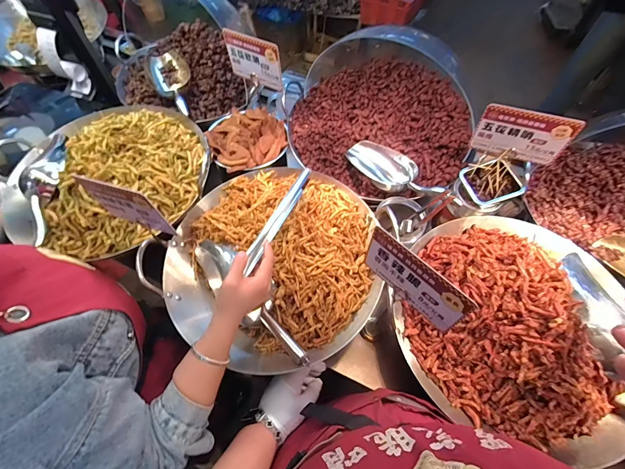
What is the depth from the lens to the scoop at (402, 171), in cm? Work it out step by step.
Opposite edges: (358, 142), (435, 195)
Actual span across the line of sight ≈ 20.4 cm
Span in pixels = √((435 - 358)² + (195 - 142)²) = 93 px
Focal length ≈ 310 px
Depth = focal length × actual span / span in pixels = 310 × 20.4 / 93 = 68.0 cm
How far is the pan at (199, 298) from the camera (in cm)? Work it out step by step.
Opposite edges: (139, 280), (381, 281)
Actual span across the line of sight ≈ 45.2 cm
Span in pixels = √((381 - 139)² + (281 - 280)²) = 242 px
Depth = focal length × actual span / span in pixels = 310 × 45.2 / 242 = 57.9 cm
